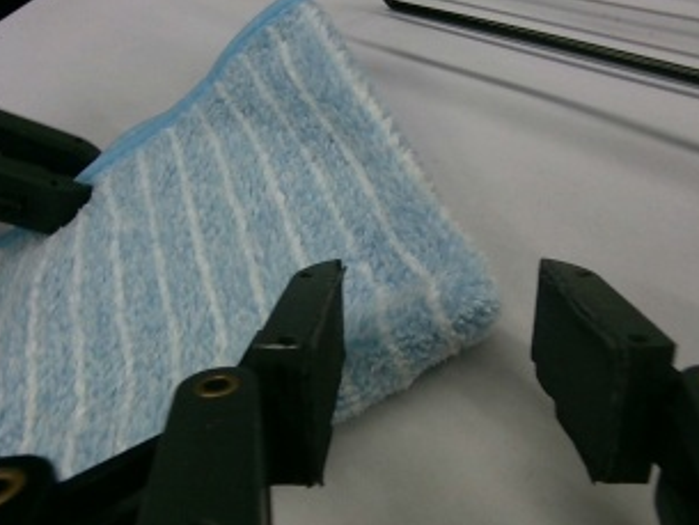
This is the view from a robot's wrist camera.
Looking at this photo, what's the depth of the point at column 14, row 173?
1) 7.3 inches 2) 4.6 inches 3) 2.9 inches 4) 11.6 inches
1)
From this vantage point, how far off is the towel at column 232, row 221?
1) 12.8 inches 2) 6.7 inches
2)
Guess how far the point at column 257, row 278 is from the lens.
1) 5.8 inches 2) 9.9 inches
1)
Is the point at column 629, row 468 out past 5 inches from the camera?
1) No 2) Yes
1)
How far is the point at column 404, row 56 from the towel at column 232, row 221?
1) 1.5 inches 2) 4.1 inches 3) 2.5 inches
2)
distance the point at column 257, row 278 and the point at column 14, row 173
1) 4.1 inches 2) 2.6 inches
1)
